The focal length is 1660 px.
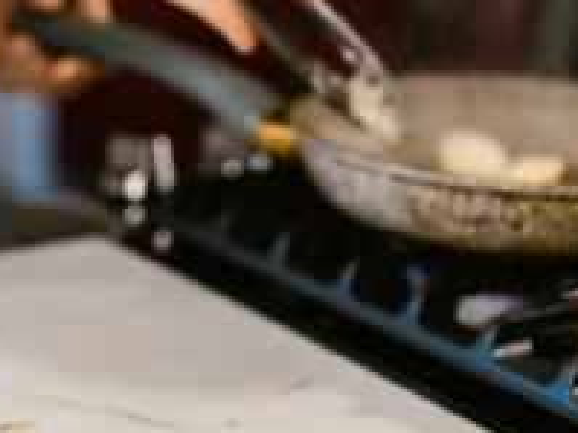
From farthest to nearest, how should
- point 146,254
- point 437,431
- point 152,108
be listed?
point 152,108, point 146,254, point 437,431

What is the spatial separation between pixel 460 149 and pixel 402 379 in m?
0.21

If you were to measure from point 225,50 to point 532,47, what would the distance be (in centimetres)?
59

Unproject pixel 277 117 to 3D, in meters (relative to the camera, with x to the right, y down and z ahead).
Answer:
(-0.01, -0.07, 1.11)

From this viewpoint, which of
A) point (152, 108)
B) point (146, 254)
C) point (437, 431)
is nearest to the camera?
point (437, 431)

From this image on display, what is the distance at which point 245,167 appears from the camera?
4.07 ft

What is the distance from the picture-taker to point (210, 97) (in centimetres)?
113

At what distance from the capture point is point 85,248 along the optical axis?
1158 millimetres

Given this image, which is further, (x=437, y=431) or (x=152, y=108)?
(x=152, y=108)

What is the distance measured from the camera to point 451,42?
2.96 meters

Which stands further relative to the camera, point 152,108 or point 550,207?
point 152,108

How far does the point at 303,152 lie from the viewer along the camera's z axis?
1052mm

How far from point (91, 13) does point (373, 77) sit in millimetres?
331

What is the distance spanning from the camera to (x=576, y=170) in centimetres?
119

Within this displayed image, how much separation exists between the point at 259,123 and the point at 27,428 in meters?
0.41

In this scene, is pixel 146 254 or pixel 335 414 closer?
pixel 335 414

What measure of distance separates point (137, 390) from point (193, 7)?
27 cm

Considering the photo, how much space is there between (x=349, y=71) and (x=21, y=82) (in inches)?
13.6

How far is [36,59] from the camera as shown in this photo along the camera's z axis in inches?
52.0

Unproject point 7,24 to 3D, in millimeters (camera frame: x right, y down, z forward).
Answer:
(-225, -154, 1327)

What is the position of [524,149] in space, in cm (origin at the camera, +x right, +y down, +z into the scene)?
(16, -5, 120)

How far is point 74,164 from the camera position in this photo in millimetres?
2632

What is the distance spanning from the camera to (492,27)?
9.77 ft
